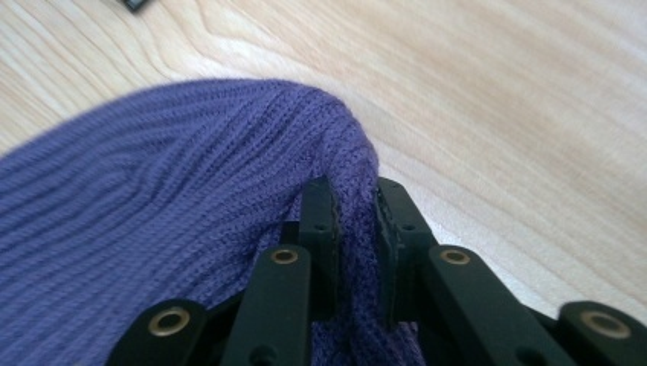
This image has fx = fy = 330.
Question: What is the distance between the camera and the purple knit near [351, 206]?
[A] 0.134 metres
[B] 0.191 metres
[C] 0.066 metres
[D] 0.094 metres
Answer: [D] 0.094 metres

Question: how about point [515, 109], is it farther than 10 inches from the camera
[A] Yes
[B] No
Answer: [B] No

